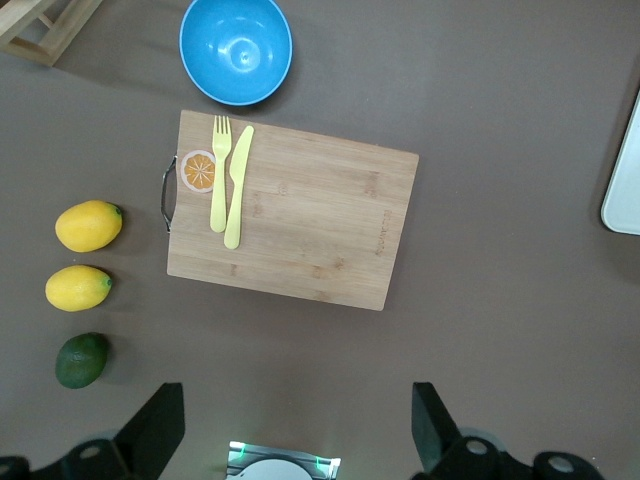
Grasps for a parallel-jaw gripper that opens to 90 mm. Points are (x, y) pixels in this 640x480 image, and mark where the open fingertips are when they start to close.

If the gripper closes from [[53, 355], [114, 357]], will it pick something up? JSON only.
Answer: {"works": true}

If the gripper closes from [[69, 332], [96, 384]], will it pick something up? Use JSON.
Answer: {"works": true}

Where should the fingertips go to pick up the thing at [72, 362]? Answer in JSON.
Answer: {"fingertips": [[60, 337], [107, 377]]}

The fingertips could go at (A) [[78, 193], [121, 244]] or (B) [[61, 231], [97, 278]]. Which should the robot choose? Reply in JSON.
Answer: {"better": "A", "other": "slips"}

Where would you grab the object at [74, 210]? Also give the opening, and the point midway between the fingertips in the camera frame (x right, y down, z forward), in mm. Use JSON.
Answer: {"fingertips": [[79, 195], [106, 253]], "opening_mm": 84, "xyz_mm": [-314, -26, 526]}

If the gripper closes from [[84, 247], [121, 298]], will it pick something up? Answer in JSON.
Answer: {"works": false, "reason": "slips"}

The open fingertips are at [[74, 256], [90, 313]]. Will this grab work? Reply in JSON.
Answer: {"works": true}

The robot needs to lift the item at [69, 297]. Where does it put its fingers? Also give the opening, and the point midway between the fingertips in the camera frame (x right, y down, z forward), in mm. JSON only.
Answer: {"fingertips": [[62, 260], [101, 310]], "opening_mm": 87, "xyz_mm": [-342, 59, 546]}

